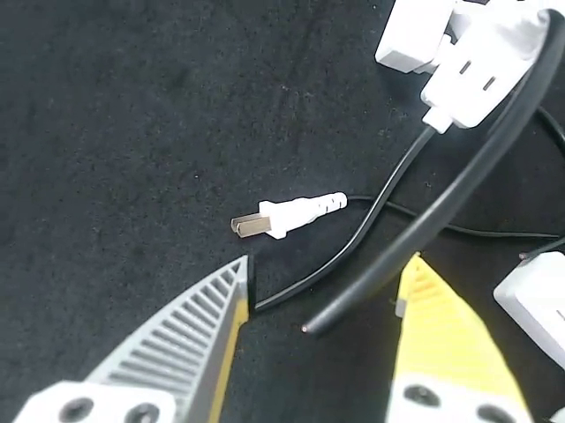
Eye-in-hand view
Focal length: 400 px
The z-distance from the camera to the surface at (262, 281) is 181 mm.
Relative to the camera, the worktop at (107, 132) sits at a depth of 192 mm.
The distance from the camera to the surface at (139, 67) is 200 mm.
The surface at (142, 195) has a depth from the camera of 187 mm.
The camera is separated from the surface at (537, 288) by 172 mm.
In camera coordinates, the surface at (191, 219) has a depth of 185 mm.
